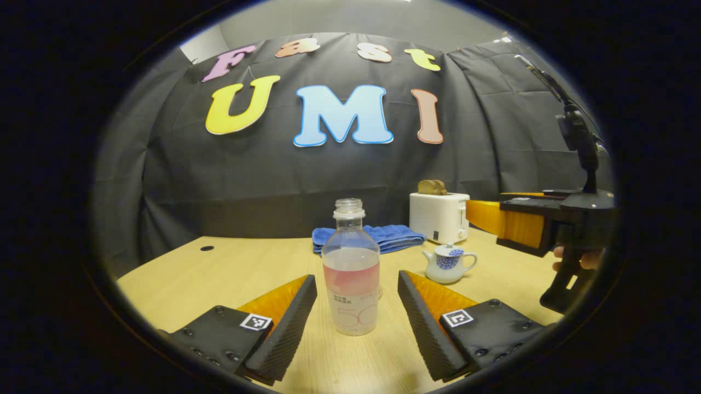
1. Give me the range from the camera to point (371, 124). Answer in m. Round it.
0.61 m
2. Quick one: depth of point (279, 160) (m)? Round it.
0.59 m
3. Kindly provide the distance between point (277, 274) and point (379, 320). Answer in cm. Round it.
26 cm
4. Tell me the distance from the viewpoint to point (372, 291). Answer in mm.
163 mm
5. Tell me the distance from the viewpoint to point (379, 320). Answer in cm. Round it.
20 cm
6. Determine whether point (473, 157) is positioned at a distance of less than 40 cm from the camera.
no
